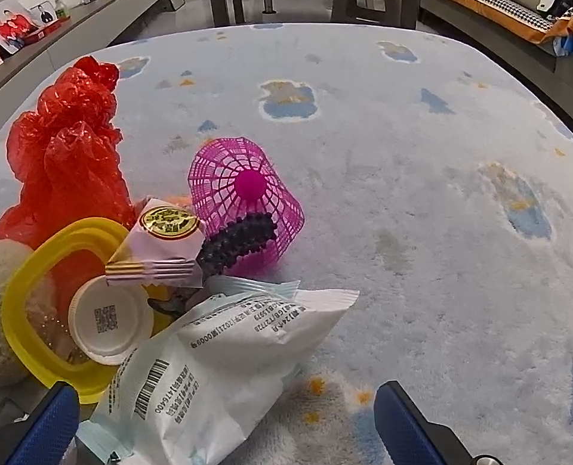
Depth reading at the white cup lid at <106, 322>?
5.9 inches

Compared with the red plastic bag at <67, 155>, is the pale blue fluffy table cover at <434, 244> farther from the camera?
yes

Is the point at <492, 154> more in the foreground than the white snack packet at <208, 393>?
no

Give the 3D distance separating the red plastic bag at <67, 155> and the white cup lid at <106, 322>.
3.2 inches

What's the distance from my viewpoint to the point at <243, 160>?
6.4 inches

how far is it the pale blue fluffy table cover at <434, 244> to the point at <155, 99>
11.4 inches

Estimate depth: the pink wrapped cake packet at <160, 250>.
4.1 inches

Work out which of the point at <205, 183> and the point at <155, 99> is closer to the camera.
the point at <205, 183>

